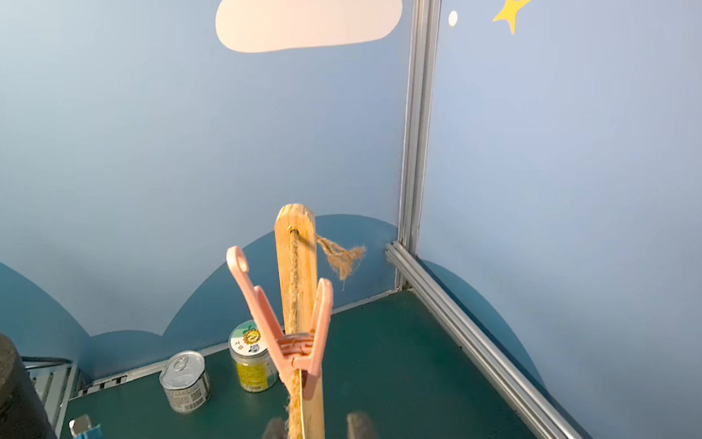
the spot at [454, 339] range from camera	0.734 m
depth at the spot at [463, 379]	0.693 m
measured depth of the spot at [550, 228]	0.547 m
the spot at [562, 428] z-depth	0.539 m
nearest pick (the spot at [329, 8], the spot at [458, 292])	The spot at [329, 8]
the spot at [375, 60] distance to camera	0.675 m
